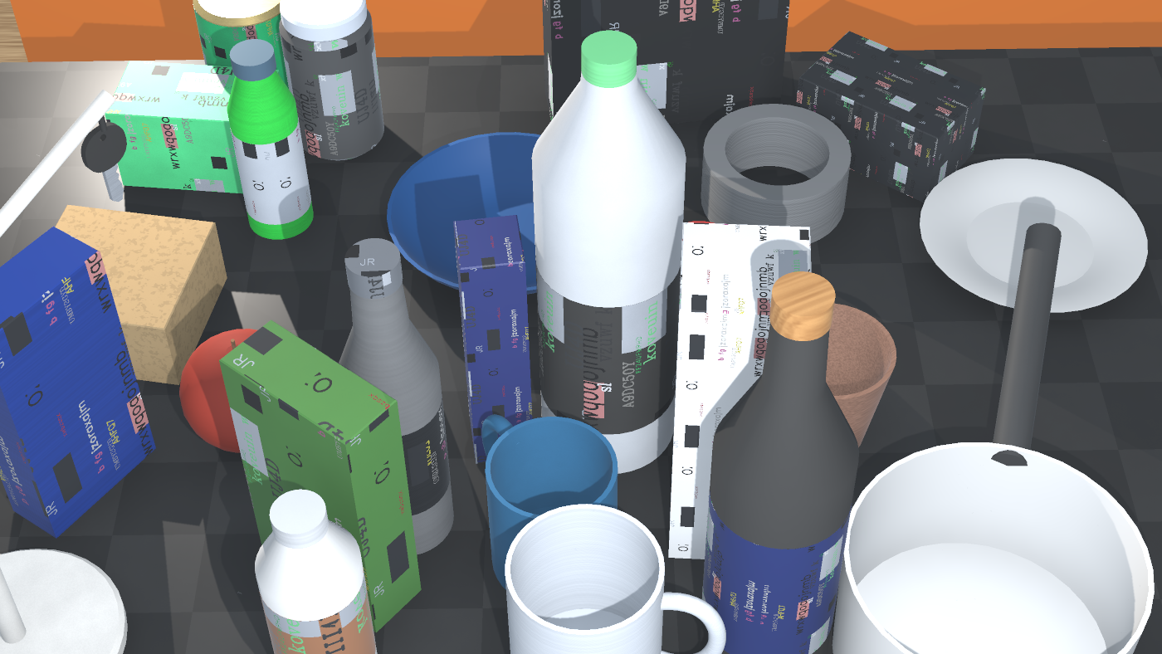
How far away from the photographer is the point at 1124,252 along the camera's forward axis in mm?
1277

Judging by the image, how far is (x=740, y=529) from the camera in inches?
36.67

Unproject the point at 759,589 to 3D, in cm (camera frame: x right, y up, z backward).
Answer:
(9.6, -14.1, -95.9)

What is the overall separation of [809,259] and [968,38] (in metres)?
0.83

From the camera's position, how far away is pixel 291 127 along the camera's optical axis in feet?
4.11

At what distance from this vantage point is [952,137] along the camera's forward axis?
4.300ft

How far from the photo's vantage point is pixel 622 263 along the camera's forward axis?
1.02 metres

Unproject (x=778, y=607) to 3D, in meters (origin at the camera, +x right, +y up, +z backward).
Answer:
(0.107, -0.152, -0.969)

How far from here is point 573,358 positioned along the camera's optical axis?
42.74 inches

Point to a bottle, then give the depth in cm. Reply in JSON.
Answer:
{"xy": [313, 581], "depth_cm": 96.2}

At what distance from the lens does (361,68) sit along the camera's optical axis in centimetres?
131.6

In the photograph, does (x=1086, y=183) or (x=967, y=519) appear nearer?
(x=967, y=519)

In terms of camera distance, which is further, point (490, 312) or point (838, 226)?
point (838, 226)

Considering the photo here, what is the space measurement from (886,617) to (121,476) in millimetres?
494

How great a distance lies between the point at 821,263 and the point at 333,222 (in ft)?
1.18

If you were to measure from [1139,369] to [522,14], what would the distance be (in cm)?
73.4

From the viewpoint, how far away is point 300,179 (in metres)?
1.29

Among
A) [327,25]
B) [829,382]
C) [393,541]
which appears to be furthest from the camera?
[327,25]
